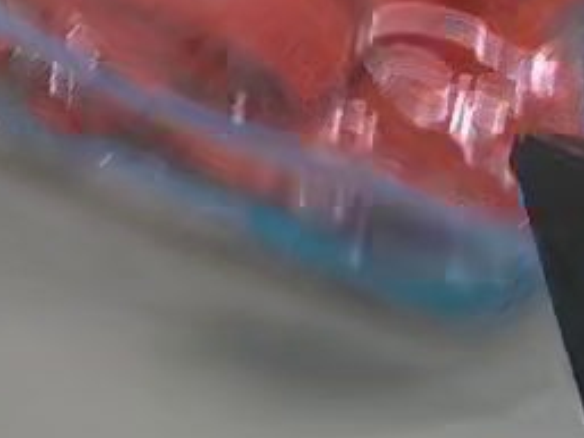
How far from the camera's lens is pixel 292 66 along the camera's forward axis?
7.47 inches

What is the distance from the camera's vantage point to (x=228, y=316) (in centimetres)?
18.8

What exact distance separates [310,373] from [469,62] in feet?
0.240

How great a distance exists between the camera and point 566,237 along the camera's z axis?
0.095 meters

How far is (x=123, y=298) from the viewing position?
0.185m

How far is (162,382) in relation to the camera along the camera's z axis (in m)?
0.178

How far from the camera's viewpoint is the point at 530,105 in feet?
0.641

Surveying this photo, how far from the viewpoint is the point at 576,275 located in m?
0.093

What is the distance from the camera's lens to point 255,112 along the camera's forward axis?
7.54 inches

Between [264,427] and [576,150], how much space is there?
100mm

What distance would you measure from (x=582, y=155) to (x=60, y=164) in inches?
5.11

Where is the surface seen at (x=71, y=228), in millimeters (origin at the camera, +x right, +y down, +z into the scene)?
(-47, 2, 190)

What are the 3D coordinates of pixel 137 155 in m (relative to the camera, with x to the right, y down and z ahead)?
(-0.034, -0.014, 0.198)

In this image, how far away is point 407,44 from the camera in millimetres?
194

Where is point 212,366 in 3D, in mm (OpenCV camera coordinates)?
(-16, 29, 182)

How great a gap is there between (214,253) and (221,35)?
4.7 cm
